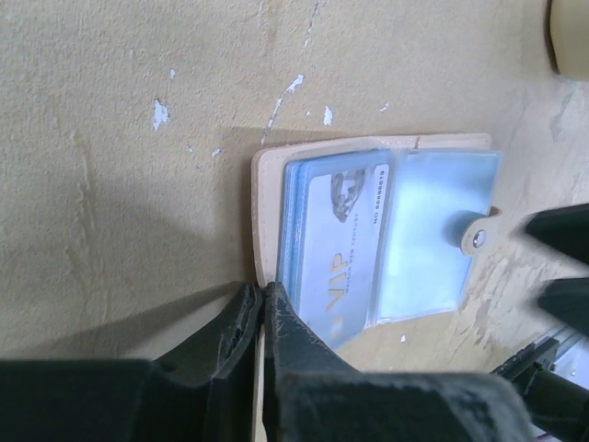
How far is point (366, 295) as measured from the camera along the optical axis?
0.19 meters

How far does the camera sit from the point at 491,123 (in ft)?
0.84

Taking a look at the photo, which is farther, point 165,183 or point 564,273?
point 564,273

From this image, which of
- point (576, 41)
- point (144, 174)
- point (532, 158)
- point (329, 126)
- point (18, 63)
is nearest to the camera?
point (18, 63)

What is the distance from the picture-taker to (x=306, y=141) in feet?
0.52

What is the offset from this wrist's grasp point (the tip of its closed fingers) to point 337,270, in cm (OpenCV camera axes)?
(3.0, -0.5, 2.3)

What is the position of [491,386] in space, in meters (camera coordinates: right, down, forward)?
(0.016, 0.013, 0.032)

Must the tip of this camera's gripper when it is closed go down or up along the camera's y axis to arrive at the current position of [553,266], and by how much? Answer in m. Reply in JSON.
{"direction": "down", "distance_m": 0.025}

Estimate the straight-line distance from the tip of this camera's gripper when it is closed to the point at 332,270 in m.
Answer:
0.04

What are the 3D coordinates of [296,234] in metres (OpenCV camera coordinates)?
(0.001, 0.005, 0.150)

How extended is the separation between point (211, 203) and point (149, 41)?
0.175 ft

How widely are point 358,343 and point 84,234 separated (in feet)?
0.54

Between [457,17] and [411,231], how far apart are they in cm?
11.1

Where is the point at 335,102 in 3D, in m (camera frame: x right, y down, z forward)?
(0.017, -0.048, 0.163)

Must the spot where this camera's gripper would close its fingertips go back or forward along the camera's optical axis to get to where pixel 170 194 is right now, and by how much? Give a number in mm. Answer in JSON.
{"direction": "back", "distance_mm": 21}

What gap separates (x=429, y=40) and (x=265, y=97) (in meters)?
0.10

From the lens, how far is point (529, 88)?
0.28 meters

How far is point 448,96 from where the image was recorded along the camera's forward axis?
0.22 m

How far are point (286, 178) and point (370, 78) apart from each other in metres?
0.07

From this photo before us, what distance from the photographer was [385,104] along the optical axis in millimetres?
183

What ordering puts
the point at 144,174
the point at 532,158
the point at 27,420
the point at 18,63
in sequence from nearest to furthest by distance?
the point at 27,420, the point at 18,63, the point at 144,174, the point at 532,158

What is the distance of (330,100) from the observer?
16.1 cm

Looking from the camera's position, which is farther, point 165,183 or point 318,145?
point 318,145

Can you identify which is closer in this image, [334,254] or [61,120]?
[61,120]

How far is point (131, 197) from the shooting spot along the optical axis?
11.8 cm

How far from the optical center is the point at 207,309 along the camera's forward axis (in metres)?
0.15

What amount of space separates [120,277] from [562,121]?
0.37 m
